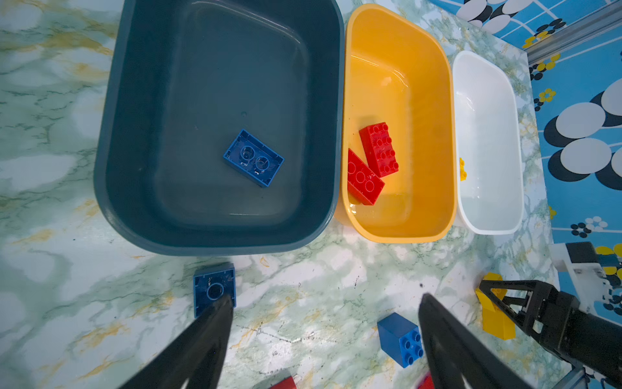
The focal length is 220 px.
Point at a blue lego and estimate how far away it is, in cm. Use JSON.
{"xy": [249, 154], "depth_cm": 21.4}
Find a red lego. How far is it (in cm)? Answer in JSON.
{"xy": [374, 134], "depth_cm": 27.2}
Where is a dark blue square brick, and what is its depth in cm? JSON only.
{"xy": [214, 280], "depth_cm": 18.8}
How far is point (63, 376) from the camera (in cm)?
15.8
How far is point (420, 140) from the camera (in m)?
0.32
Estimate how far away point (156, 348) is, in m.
0.18
